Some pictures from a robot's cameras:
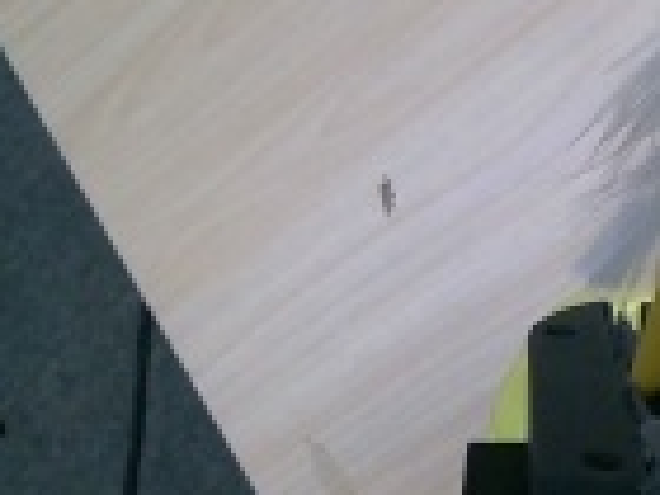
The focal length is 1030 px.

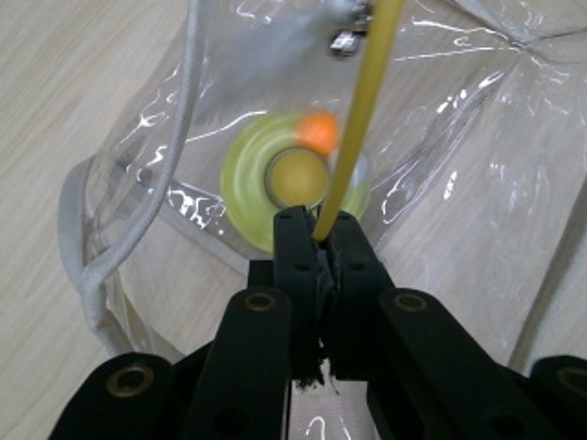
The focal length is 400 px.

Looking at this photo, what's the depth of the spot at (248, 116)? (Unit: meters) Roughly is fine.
0.29 m
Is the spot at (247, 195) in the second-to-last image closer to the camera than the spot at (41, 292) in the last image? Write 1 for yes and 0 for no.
0
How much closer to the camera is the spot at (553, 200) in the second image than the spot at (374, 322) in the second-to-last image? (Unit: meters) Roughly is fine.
0.13 m
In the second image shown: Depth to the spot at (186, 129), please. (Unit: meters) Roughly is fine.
0.29 m
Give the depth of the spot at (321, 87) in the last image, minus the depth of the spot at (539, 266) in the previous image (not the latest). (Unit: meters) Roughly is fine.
-0.11 m
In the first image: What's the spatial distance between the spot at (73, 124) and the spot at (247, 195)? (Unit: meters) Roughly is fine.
0.09 m
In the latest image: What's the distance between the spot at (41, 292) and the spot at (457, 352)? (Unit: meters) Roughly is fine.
0.32 m
